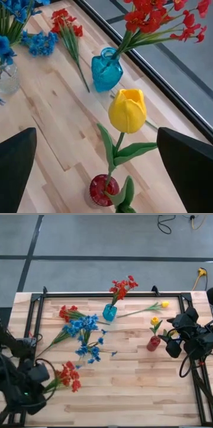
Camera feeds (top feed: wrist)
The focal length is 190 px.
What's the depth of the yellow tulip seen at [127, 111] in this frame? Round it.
Close to 16 cm.
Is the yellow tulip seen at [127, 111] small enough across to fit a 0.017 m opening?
No.
